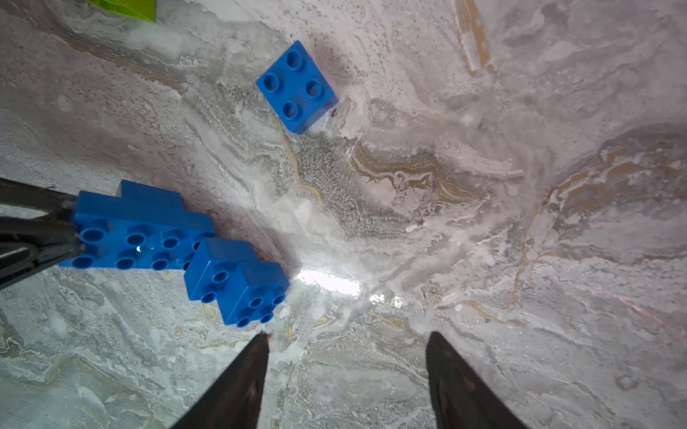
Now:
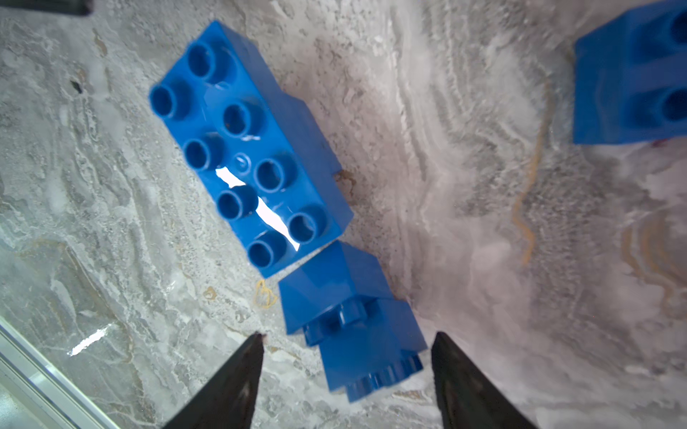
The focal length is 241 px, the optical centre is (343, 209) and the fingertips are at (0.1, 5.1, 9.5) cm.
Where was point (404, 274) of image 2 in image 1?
[271, 247]
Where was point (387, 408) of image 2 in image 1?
[316, 339]
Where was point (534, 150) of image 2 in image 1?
[286, 147]
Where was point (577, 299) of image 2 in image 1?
[358, 208]
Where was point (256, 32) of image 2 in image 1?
[127, 164]
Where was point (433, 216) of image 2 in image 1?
[265, 207]
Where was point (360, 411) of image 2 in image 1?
[303, 352]
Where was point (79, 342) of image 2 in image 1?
[114, 426]
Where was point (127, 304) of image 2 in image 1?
[133, 373]
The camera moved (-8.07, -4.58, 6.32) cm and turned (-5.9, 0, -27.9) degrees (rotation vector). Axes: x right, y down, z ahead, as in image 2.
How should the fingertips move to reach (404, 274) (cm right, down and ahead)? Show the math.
Match in image 1: (271, 247)
Lens distortion: small
Without the rotation = (271, 247) rotated by (5.9, 0, 27.9) degrees = (268, 185)
Shift in x = 268 - 404 = -136 px
Pixels from centre = 268 - 343 = -75 px
Depth = (focal length · move right - pixels from centre · move ahead) / shift = (241 · (-8.07) - (-75) · 6.32) / (-136) = (-1944.87 - (-474)) / (-136) = -1470.87 / (-136) = 10.8 cm
Right of the camera ≈ 2.7 cm
Down from the camera ≈ 2.7 cm
From the fingertips = (right, down, depth) - fingertips = (2.7, 2.7, 10.8) - (0.1, 5.1, 9.5) = (2.6, -2.4, 1.3) cm
Between the fingers? no
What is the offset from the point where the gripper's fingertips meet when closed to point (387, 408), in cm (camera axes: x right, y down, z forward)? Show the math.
Match in image 1: (316, 339)
Lens distortion: small
Without the rotation = (316, 339) rotated by (5.9, 0, 27.9) degrees = (268, 283)
Shift in y = 283 - 408 = -125 px
Pixels from centre = 283 - 209 = 74 px
Depth = (focal length · move down - pixels from centre · move ahead) / shift = (241 · (-4.58) - 74 · 6.32) / (-125) = (-1103.78 - 467.68) / (-125) = -1571.46 / (-125) = 12.6 cm
Right of the camera ≈ 2.3 cm
Down from the camera ≈ 9.7 cm
From the fingertips = (right, down, depth) - fingertips = (2.3, 9.7, 12.6) - (0.1, 5.1, 9.5) = (2.2, 4.6, 3.1) cm
Between the fingers? no
